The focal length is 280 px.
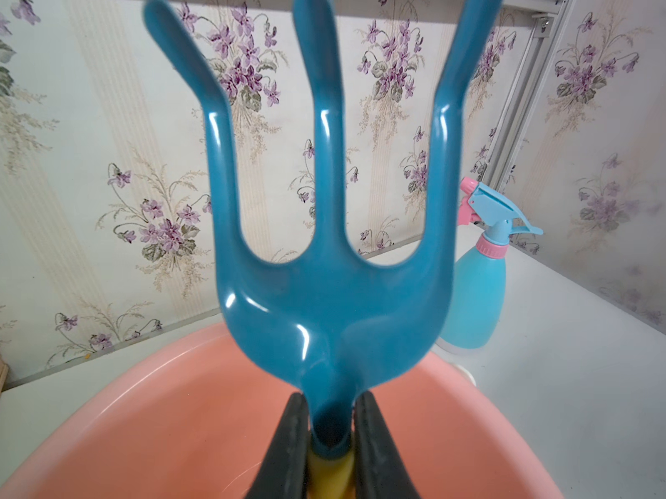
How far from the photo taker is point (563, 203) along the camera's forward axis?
0.569 meters

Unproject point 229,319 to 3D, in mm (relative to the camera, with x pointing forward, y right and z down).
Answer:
(84, -31, 20)

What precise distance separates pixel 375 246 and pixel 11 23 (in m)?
0.523

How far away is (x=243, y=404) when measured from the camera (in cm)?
16.2

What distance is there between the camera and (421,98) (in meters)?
0.467

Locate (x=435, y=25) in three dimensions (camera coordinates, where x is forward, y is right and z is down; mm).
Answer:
(415, 154, -316)

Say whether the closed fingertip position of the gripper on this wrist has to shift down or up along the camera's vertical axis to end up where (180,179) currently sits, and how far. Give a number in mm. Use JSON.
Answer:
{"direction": "up", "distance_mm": 129}

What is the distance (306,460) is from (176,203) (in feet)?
1.170

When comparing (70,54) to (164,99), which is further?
(164,99)

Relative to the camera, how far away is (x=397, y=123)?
0.467 meters

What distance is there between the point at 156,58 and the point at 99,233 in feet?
0.626

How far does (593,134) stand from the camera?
503mm

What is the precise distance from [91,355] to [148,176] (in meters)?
0.238

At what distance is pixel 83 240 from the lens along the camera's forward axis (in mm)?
317

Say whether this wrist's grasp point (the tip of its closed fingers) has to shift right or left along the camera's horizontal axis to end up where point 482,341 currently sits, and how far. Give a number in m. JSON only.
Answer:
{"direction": "right", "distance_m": 0.191}

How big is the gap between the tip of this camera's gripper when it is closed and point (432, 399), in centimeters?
7.0

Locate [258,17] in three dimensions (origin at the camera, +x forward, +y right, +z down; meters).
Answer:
(0.304, -0.082, -0.238)

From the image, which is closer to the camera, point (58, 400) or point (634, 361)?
point (58, 400)

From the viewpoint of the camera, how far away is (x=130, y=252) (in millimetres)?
347

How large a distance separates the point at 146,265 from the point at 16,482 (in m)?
0.293

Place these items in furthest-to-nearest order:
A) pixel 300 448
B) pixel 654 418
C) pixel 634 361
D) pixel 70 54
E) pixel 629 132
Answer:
pixel 629 132 → pixel 634 361 → pixel 654 418 → pixel 70 54 → pixel 300 448

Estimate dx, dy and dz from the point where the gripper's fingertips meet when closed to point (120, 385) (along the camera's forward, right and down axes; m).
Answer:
(0.037, -0.100, 0.010)

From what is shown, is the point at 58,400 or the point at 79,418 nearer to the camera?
the point at 79,418

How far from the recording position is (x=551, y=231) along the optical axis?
0.600 meters

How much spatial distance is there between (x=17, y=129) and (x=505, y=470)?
1.394ft

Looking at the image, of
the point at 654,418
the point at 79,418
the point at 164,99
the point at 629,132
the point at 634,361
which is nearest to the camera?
the point at 79,418

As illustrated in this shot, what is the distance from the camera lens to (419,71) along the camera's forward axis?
1.445 feet
